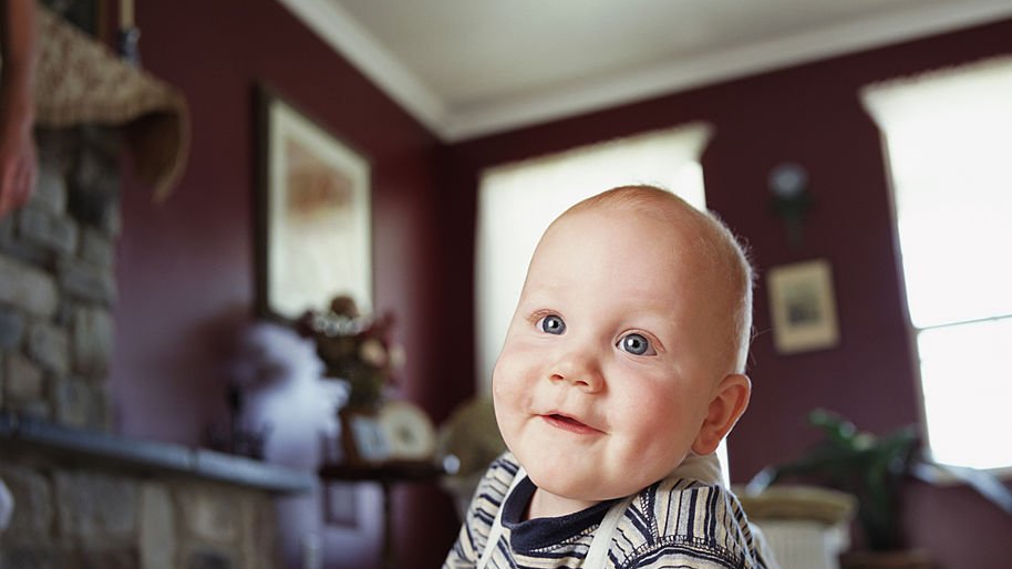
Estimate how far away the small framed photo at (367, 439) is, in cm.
335.7
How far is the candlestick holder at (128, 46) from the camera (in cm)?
266.0
